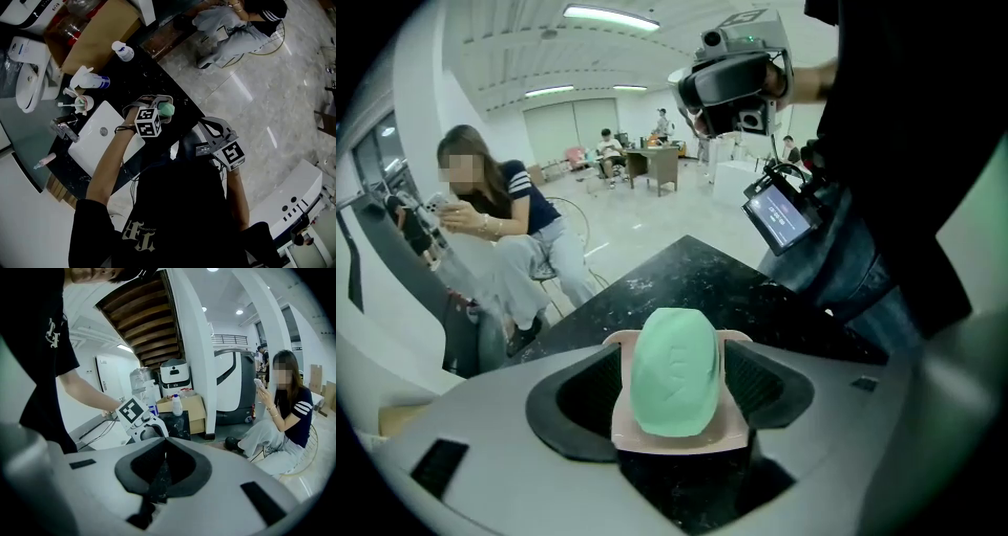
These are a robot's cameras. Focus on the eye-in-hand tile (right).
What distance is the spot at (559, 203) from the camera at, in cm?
The spot at (559, 203) appears at a camera distance of 256.3 cm.
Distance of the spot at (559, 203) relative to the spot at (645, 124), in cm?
The Euclidean distance from the spot at (645, 124) to the spot at (559, 203) measures 419.0 cm.
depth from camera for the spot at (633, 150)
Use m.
The spot at (633, 150) is at a depth of 2.252 m.
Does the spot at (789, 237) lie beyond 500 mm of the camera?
No
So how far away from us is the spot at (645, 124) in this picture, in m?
From the viewpoint of this photo, the spot at (645, 124) is 4.252 m away.
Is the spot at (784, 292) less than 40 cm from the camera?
Yes
